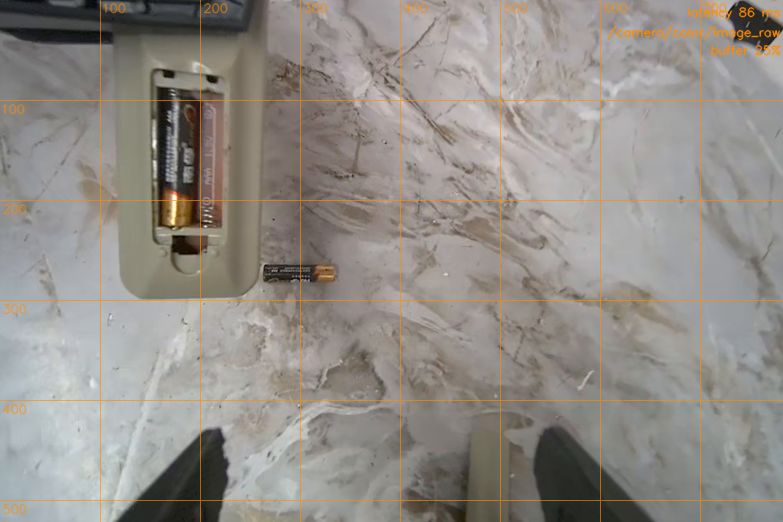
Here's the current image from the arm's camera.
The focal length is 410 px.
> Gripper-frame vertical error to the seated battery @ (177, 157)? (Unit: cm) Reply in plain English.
The up/down offset of the seated battery @ (177, 157) from the tool axis, in the gripper's own frame, is 4 cm up.
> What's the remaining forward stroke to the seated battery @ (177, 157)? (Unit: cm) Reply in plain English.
To be level with the seated battery @ (177, 157), the gripper must still advance 8 cm.
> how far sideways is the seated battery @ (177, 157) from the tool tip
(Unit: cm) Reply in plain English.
In the left-right direction, the seated battery @ (177, 157) is displaced from the claw by 7 cm to the left.
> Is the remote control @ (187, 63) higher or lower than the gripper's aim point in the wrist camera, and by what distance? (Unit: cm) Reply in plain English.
On the wrist cam picture, the remote control @ (187, 63) is away from where the fingers aim, vertically, by 7 cm up.
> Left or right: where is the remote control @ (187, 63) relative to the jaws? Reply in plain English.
In the photo, the remote control @ (187, 63) is found to the left of the gripper.
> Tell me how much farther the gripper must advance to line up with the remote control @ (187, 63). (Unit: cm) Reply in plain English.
The forward offset of the remote control @ (187, 63) from the gripper's fingertips along the approach axis is 8 cm.
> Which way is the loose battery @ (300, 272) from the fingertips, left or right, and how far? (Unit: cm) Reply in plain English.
The horizontal offset in the image from the tool tip to the loose battery @ (300, 272) is 5 cm to the left.
